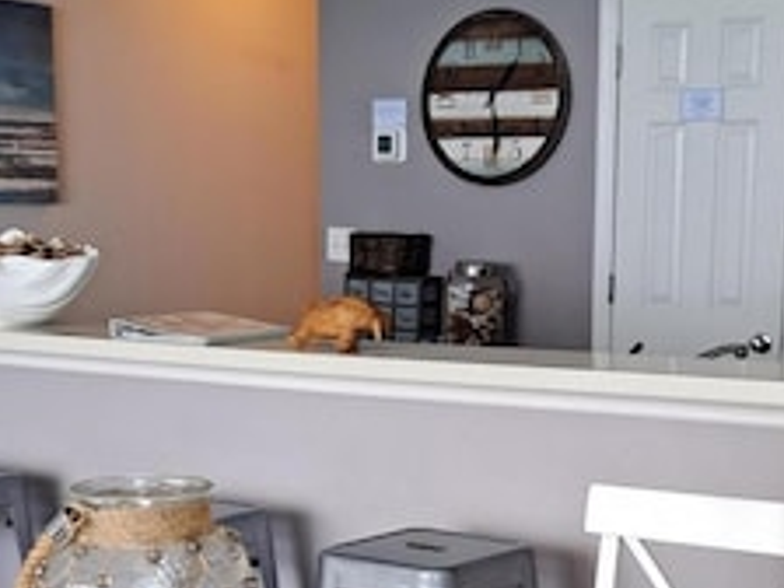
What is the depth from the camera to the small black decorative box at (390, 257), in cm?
591.4
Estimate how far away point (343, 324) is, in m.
3.19
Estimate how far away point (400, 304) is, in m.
5.75
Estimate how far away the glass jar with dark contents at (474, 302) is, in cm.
568.0
